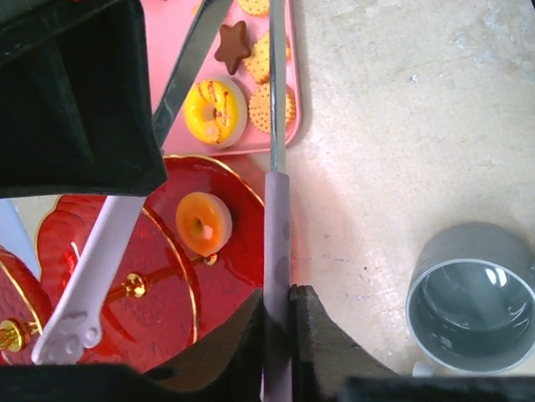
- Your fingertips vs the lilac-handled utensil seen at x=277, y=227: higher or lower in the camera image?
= lower
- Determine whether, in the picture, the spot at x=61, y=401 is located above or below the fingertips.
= below
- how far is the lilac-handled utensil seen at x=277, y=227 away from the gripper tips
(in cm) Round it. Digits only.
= 3
